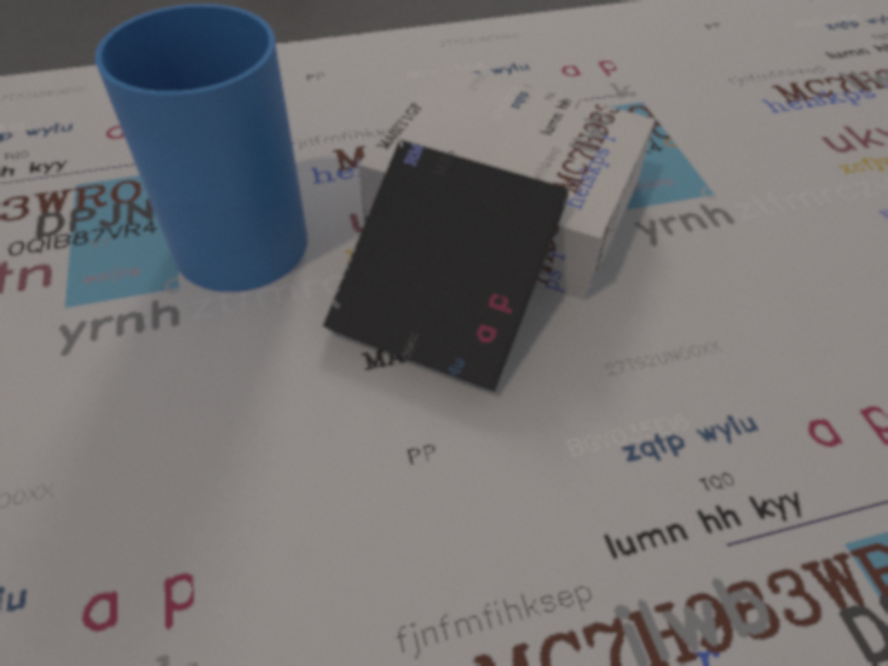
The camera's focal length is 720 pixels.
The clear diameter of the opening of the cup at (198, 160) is 0.059 m.
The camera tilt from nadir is 39°.
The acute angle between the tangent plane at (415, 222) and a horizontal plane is 31°.
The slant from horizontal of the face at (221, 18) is 89°.
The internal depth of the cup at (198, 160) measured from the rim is 0.093 m.
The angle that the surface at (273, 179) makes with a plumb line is 0°.
